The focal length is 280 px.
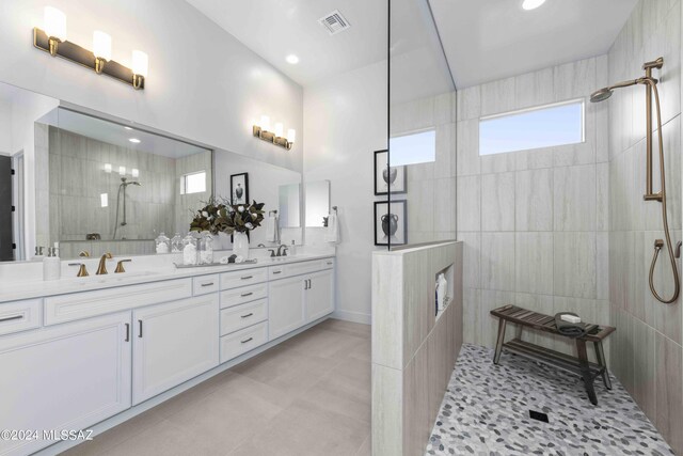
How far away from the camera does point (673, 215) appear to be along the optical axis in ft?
4.74

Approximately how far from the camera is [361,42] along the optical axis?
3033 mm

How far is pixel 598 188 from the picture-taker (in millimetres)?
2314

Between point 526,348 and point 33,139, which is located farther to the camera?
point 526,348

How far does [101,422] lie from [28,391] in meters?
0.45

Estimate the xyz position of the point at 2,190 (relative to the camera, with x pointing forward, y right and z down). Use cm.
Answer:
(159, -195, -21)

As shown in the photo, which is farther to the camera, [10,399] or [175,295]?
[175,295]

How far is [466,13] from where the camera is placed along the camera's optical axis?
1.92m

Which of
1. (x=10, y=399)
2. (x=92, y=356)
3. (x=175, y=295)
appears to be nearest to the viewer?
(x=10, y=399)

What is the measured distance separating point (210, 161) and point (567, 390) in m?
3.56

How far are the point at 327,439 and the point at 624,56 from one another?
324 cm

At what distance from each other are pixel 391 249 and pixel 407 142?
1.94ft

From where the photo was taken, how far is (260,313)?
2.57 meters

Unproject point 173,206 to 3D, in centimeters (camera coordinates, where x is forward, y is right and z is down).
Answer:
(248, -150, -19)

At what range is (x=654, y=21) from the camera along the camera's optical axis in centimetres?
159

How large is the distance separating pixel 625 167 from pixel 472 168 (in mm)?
1120

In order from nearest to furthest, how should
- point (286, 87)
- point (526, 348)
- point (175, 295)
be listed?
point (175, 295) < point (526, 348) < point (286, 87)

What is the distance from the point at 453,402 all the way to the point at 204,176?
282 centimetres

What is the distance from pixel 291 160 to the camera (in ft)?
12.4

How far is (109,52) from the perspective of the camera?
1935 mm

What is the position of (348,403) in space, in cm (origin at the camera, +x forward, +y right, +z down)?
(189, 5, 119)

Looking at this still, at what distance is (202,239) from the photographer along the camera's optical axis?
2650 mm

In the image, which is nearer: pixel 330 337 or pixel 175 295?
pixel 175 295
